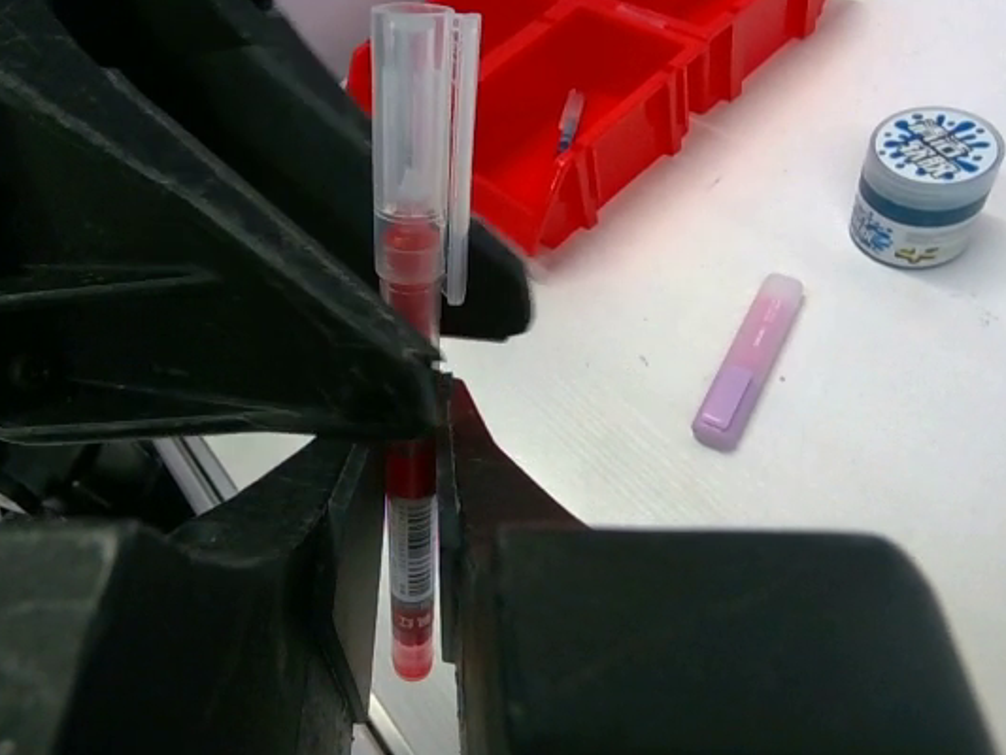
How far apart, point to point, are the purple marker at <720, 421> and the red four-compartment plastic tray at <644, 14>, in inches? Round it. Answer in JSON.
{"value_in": 12}
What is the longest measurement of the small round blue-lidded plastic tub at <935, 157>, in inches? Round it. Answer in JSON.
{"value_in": 4}
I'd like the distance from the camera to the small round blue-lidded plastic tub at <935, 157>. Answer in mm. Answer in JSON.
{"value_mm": 396}
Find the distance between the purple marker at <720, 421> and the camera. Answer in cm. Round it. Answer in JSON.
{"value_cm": 40}
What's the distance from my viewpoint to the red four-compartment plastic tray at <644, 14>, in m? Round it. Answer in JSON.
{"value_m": 0.52}
